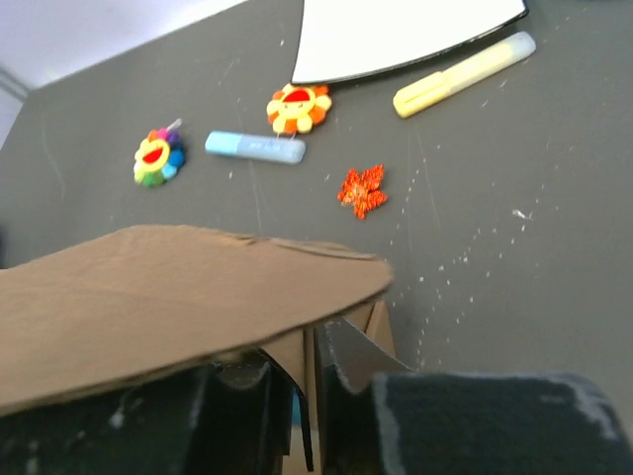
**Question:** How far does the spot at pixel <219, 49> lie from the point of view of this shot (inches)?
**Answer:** 20.4 in

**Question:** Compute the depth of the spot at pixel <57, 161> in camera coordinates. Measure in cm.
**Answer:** 57.2 cm

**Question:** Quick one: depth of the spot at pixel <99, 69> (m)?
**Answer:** 0.652 m

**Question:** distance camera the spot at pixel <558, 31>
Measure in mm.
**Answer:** 314 mm

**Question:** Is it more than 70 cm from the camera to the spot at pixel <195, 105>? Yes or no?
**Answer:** no

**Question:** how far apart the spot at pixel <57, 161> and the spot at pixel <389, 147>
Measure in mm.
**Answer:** 508 mm

